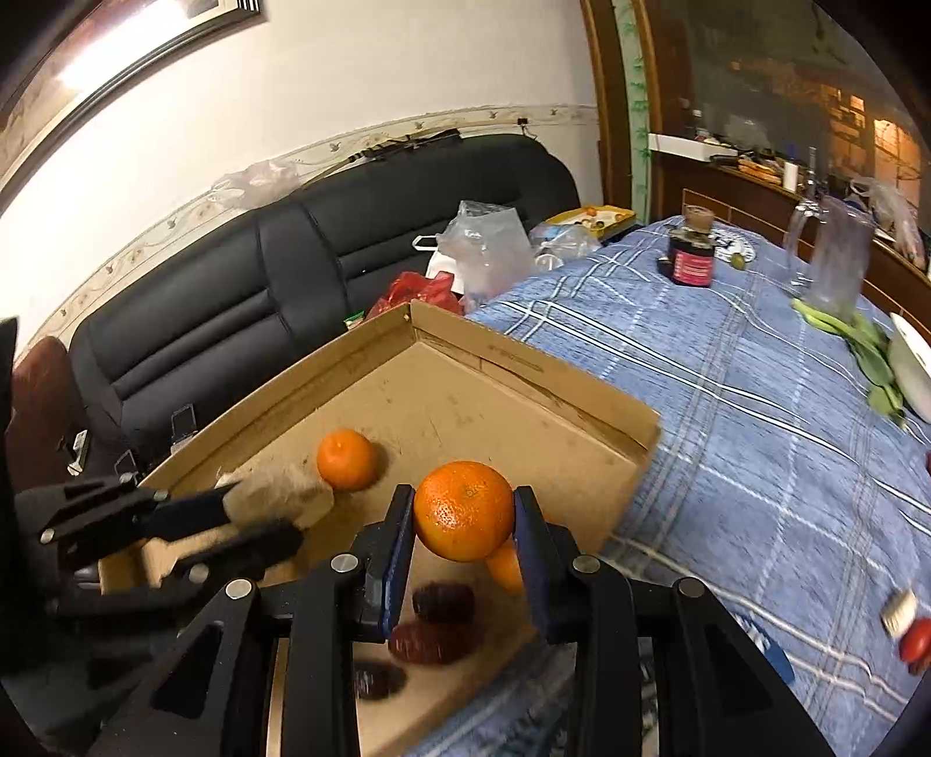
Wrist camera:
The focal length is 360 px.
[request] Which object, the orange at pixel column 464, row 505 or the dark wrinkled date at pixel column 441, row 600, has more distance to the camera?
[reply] The dark wrinkled date.
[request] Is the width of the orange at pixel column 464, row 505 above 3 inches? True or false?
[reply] False.
